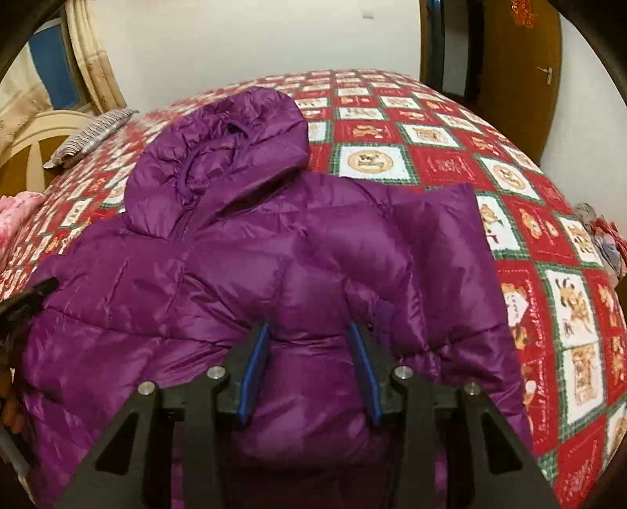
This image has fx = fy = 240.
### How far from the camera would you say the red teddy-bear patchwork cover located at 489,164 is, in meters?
0.239

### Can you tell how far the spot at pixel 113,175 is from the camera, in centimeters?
37.4

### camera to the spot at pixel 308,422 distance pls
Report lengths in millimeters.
92

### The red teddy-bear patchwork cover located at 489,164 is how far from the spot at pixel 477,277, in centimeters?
26.3

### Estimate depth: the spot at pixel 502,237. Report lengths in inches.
6.4

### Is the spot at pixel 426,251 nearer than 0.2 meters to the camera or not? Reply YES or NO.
YES.

